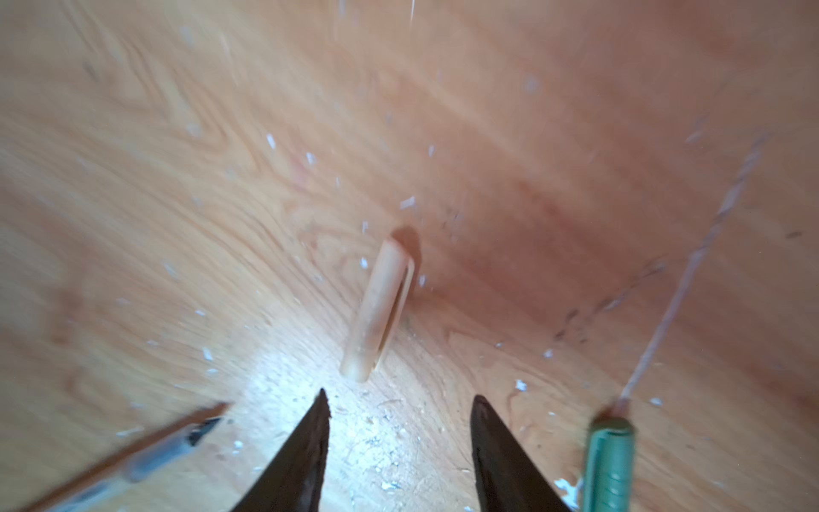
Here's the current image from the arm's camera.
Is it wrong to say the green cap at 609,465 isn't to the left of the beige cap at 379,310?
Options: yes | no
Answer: no
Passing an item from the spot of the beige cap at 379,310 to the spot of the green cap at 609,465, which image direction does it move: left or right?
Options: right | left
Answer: right
